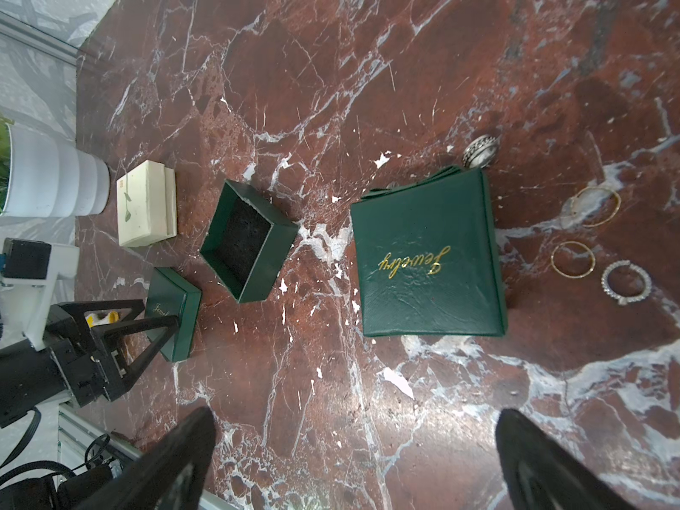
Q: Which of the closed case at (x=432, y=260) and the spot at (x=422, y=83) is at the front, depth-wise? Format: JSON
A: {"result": "closed case at (x=432, y=260)"}
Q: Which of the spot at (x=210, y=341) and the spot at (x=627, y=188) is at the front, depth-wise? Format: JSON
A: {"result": "spot at (x=627, y=188)"}
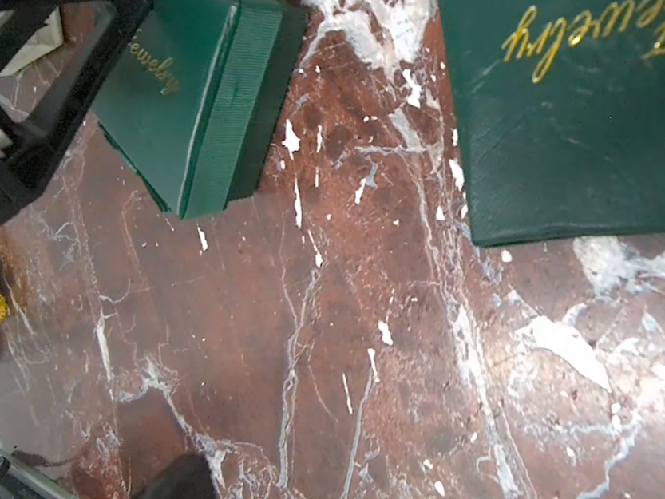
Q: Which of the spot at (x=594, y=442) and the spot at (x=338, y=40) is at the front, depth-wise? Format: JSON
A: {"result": "spot at (x=594, y=442)"}
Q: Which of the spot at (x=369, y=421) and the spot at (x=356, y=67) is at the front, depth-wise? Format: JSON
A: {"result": "spot at (x=356, y=67)"}
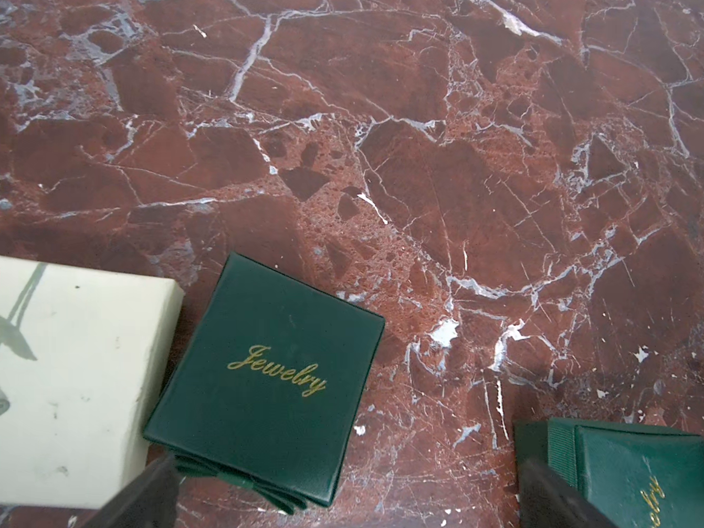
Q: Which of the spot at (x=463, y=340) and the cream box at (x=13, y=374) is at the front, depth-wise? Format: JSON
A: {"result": "cream box at (x=13, y=374)"}
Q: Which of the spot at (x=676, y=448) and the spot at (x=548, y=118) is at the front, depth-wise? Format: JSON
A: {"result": "spot at (x=676, y=448)"}
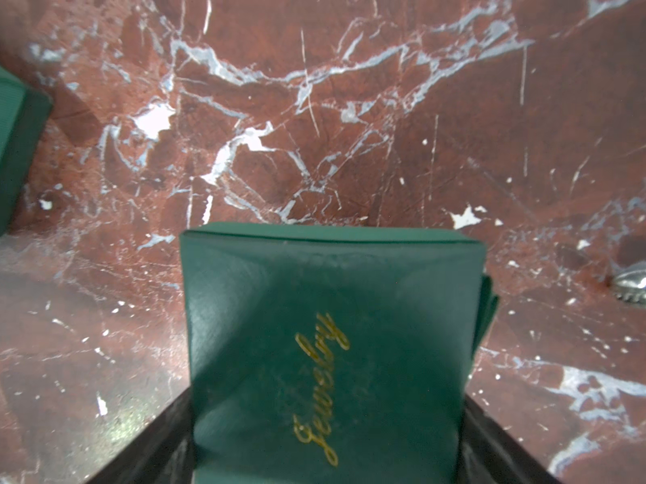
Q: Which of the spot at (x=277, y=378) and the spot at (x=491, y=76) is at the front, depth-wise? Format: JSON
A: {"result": "spot at (x=277, y=378)"}
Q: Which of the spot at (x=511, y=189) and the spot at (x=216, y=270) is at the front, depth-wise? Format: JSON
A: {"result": "spot at (x=216, y=270)"}
